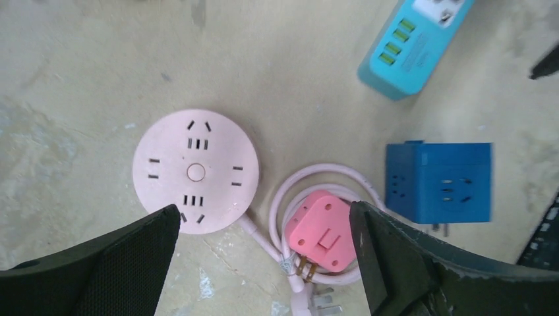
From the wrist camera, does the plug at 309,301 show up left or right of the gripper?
Right
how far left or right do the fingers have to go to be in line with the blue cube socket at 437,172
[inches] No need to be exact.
Right: 5 inches
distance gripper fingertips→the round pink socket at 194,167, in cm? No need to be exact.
10 centimetres
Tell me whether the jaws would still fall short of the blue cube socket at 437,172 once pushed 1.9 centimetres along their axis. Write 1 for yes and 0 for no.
1
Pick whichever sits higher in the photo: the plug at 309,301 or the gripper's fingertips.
The gripper's fingertips
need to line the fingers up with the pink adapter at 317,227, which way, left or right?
Right
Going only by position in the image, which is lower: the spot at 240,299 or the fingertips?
The spot at 240,299
